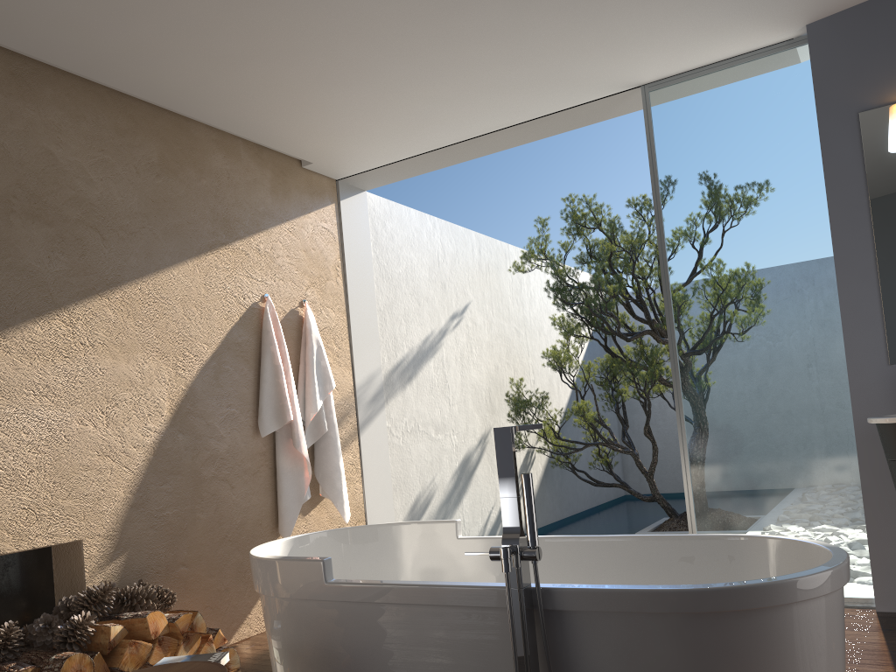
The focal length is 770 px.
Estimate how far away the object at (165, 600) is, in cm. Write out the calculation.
Edges: (163, 586), (163, 612)
Physical size ≈ 12.7 cm
Size in the image = 612 - 586 = 26 px
Depth = focal length × physical size / size in the image = 770 × 12.7 / 26 = 376.1 cm
